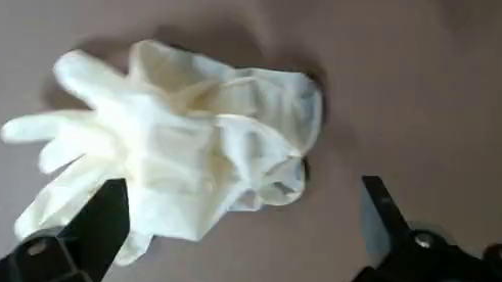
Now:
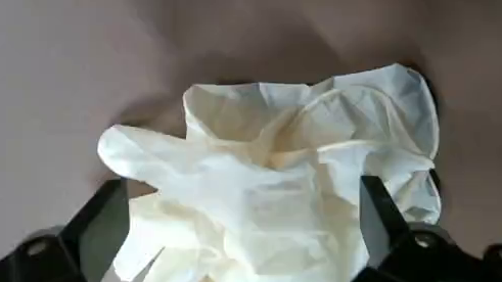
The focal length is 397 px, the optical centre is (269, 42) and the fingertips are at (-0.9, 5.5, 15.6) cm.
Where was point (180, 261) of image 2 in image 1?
[96, 162]
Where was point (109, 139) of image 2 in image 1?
[68, 60]
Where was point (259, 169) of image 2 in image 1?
[170, 113]
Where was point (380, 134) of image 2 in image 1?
[274, 120]
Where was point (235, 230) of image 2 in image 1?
[139, 152]
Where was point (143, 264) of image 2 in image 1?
[63, 162]
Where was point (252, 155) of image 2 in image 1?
[171, 103]
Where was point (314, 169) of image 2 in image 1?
[211, 127]
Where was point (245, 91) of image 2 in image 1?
[184, 56]
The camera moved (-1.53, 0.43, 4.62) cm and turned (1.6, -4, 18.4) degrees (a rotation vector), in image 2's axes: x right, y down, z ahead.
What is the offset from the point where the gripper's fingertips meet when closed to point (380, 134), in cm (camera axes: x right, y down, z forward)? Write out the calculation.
Same point in image 1: (274, 120)
Lens distortion: small
Without the rotation = (274, 120) rotated by (-1.6, 4, -18.4) degrees = (328, 122)
Parallax in x = 328 - 380 = -52 px
Pixels from centre = 328 - 269 = 59 px
Depth = (focal length · move right - pixels from centre · move ahead) / parallax = (397 · (-1.53) - 59 · 4.62) / (-52) = (-607.41 - 272.58) / (-52) = -879.99 / (-52) = 16.9 cm
Right of the camera = (x - centre x) · depth / focal length = (380 - 269) · 16.9 / 397 = 4.7 cm
Down from the camera = (y - centre y) · depth / focal length = (134 - 42) · 16.9 / 397 = 3.9 cm
From the fingertips = (right, down, depth) - fingertips = (4.7, 3.9, 16.9) - (-0.9, 5.5, 15.6) = (5.6, -1.6, 1.3) cm
Between the fingers? no
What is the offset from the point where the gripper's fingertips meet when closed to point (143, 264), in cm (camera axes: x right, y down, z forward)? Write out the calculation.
Same point in image 1: (63, 162)
Lens distortion: small
Without the rotation = (63, 162) rotated by (-1.6, 4, -18.4) degrees = (143, 224)
Parallax in y = 224 - 264 = -40 px
Pixels from centre = 224 - 42 = 182 px
Depth = (focal length · move down - pixels from centre · move ahead) / parallax = (397 · 0.43 - 182 · 4.62) / (-40) = (170.71 - 840.84) / (-40) = -670.13 / (-40) = 16.8 cm
Right of the camera = (x - centre x) · depth / focal length = (143 - 269) · 16.8 / 397 = -5.3 cm
Down from the camera = (y - centre y) · depth / focal length = (264 - 42) · 16.8 / 397 = 9.4 cm
From the fingertips = (right, down, depth) - fingertips = (-5.3, 9.4, 16.8) - (-0.9, 5.5, 15.6) = (-4.4, 3.9, 1.2) cm
Between the fingers? no
